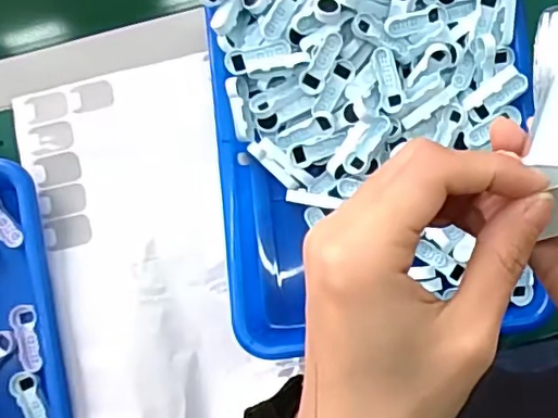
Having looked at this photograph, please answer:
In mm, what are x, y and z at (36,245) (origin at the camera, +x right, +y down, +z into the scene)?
(-181, 28, 542)

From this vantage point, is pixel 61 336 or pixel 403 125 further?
pixel 61 336

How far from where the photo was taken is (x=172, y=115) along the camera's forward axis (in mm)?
552

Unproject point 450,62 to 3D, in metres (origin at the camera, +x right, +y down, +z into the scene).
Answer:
(0.134, -0.115, 0.470)

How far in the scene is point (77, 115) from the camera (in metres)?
0.561

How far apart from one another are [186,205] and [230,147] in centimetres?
6.9

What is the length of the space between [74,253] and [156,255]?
61 millimetres

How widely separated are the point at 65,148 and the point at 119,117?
48 mm

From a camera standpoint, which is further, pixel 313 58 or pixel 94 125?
pixel 94 125

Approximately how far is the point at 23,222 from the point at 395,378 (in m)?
0.422

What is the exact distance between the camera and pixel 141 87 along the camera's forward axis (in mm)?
558

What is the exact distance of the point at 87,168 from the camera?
55.1 cm

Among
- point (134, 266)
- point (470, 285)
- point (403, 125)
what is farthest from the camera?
point (134, 266)

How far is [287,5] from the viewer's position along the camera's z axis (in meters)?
0.496

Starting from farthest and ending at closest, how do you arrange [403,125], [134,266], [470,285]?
1. [134,266]
2. [403,125]
3. [470,285]

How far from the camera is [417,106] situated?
1.561 feet

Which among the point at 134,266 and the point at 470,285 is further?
the point at 134,266

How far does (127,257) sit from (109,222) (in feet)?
0.110

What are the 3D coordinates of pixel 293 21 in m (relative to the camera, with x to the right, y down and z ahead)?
(0.014, -0.146, 0.492)

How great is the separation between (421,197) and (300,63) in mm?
336

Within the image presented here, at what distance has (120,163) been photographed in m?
0.547

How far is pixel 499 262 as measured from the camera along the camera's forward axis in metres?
0.186

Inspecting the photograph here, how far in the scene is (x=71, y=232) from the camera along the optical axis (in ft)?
1.785
